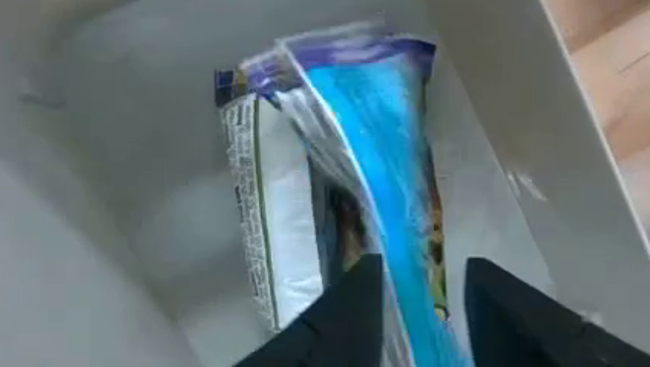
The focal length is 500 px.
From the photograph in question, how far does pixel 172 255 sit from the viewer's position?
6.29 inches

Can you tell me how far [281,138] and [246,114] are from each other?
15 millimetres

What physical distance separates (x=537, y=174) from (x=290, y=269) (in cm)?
8.4

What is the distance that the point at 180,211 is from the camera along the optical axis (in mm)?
160

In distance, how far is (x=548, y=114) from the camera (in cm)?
13.4

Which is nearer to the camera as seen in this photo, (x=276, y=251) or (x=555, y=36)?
(x=555, y=36)

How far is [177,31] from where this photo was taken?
0.524ft

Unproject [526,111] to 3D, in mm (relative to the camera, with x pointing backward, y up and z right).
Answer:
(-145, 22, 61)

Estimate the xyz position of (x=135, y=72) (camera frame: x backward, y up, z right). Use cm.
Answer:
(-15.9, 3.3, -5.6)

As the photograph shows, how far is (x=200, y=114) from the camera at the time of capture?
0.161 metres

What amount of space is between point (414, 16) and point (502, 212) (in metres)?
0.075

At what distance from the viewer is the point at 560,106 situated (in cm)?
12.8

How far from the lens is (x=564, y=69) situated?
119 mm

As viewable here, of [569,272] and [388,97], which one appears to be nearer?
[388,97]

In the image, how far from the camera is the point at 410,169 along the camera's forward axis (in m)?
0.130

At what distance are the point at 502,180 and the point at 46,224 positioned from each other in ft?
0.447

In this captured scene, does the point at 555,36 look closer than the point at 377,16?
Yes

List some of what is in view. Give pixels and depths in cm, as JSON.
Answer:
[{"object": "light blue granola bar", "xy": [393, 178], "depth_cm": 12.7}]
